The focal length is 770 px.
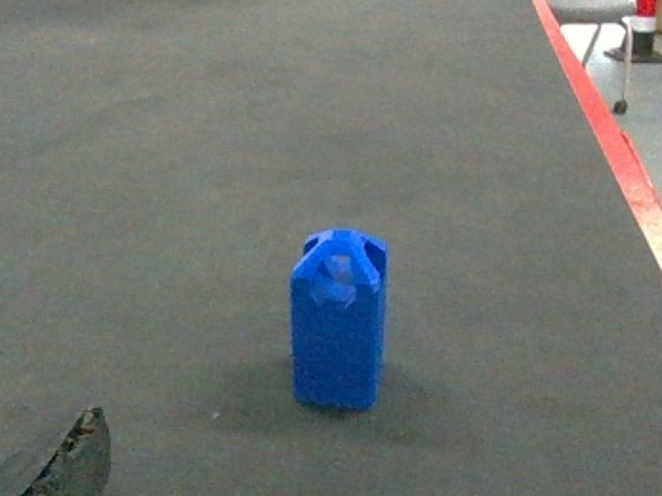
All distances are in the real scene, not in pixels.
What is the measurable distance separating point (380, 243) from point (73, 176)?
385 mm

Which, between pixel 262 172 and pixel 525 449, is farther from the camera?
pixel 262 172

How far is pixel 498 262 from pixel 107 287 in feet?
0.911

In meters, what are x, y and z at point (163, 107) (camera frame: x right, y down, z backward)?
(-0.185, -0.155, -0.849)

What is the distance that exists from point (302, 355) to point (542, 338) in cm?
16.5

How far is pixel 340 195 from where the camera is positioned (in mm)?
662

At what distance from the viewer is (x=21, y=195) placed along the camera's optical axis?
651 mm

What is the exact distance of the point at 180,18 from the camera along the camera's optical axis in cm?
119.8

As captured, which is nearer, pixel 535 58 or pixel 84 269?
pixel 84 269

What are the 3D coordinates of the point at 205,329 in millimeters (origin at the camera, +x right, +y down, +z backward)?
(-78, 50, -480)

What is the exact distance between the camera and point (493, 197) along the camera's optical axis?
664mm

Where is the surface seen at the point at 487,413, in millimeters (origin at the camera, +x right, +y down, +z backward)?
(85, 90, -414)

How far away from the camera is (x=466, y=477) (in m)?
0.373

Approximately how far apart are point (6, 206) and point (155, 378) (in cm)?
27.7

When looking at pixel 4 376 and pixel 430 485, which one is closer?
pixel 430 485

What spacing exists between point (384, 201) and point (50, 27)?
725 millimetres

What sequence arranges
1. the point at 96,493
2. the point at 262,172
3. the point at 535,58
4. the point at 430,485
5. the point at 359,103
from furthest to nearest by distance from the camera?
the point at 535,58
the point at 359,103
the point at 262,172
the point at 430,485
the point at 96,493

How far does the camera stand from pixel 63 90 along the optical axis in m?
0.894

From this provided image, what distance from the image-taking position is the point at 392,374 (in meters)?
0.441

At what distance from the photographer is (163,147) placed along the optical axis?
2.457 feet

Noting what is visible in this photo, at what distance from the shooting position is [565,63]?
1.026 metres

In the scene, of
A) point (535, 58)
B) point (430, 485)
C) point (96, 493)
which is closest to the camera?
point (96, 493)

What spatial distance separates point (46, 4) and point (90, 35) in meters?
0.228
